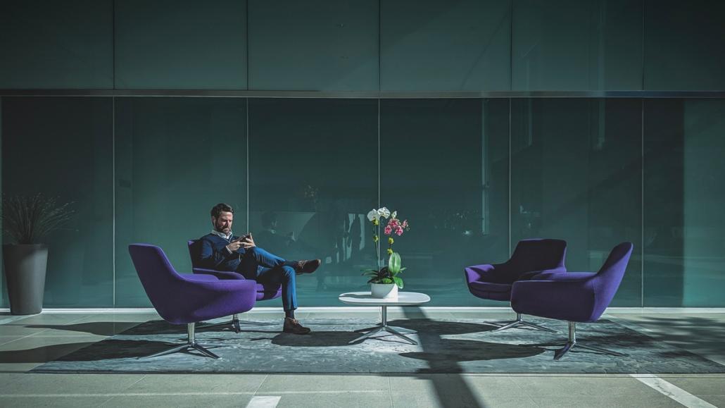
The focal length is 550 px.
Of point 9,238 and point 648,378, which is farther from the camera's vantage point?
point 9,238

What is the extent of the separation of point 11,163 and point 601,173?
23.0ft

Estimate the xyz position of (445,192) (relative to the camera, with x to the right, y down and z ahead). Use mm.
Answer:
(991, -134, 6543)

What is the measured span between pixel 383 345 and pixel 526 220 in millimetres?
2837

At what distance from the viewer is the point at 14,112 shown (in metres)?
6.52

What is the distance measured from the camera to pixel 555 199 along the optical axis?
6.57 metres

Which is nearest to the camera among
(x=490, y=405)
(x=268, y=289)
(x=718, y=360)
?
(x=490, y=405)

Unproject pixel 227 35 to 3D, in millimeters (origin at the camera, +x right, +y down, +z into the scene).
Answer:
(-1606, -1993, 6523)

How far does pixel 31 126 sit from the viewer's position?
6.52 meters

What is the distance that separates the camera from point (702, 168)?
6598 mm

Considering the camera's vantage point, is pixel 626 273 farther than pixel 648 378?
Yes

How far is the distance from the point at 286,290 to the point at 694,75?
542 centimetres

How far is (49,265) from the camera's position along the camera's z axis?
6488 millimetres

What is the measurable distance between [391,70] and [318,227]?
6.75ft

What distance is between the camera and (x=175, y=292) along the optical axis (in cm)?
405

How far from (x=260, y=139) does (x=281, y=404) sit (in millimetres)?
3964

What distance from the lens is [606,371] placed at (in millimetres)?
3824

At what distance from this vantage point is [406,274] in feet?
21.5

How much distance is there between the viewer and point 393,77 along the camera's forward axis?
257 inches

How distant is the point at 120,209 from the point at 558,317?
16.4 feet

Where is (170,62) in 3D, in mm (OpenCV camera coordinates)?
(-2266, -1671, 6504)

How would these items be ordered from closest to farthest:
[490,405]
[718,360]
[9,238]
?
[490,405] < [718,360] < [9,238]
